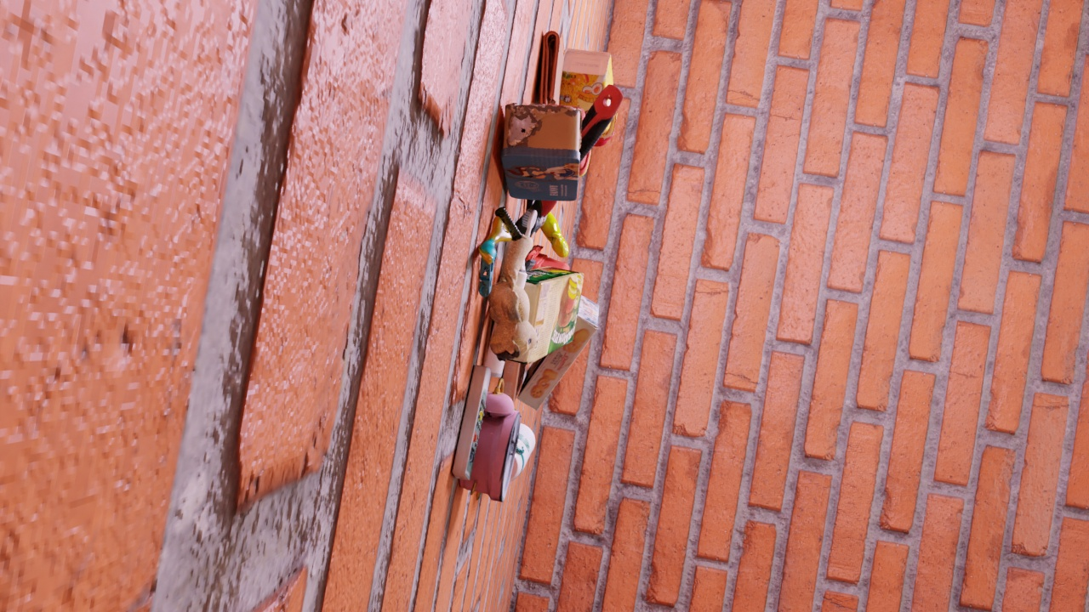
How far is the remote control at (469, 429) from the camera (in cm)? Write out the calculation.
Edge pixels: (483, 365), (459, 479)
Actual size across the line of sight ≈ 13.9 cm
Apparent size = √((483 - 459)² + (479 - 365)²) = 116 px
Focal length ≈ 780 px
Depth = focal length · actual size / apparent size = 780 · 13.9 / 116 = 93.5 cm
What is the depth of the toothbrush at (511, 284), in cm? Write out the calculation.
Edge pixels: (504, 208), (503, 361)
Actual size across the line of sight ≈ 19.7 cm
Apparent size = √((504 - 503)² + (361 - 208)²) = 153 px
Depth = focal length · actual size / apparent size = 780 · 19.7 / 153 = 100.4 cm
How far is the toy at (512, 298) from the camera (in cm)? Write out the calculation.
Edge pixels: (511, 240), (514, 360)
Actual size across the line of sight ≈ 14.6 cm
Apparent size = √((514 - 511)² + (360 - 240)²) = 120 px
Depth = focal length · actual size / apparent size = 780 · 14.6 / 120 = 94.9 cm
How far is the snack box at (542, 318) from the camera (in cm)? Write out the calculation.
Edge pixels: (536, 269), (536, 361)
Actual size across the line of sight ≈ 13.4 cm
Apparent size = 361 - 269 = 92 px
Depth = focal length · actual size / apparent size = 780 · 13.4 / 92 = 113.6 cm
